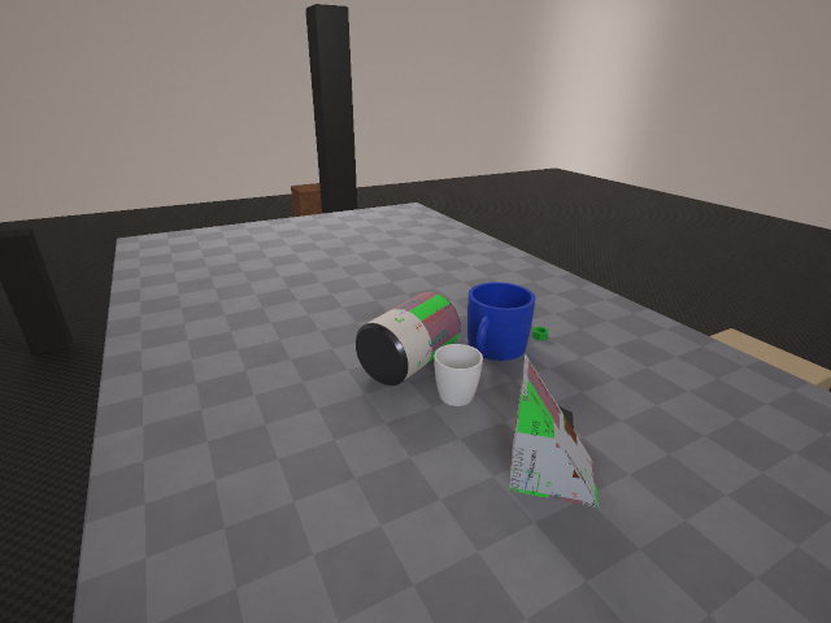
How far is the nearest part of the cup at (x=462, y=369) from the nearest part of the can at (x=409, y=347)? About 17 mm
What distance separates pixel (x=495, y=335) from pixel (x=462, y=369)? About 104 mm
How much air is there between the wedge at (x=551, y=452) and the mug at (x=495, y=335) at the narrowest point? About 123 mm
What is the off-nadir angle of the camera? About 63°
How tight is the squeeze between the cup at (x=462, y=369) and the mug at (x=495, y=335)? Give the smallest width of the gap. About 28 mm
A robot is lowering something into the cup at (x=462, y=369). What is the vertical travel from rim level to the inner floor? About 44 mm
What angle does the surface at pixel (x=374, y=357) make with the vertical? About 0°
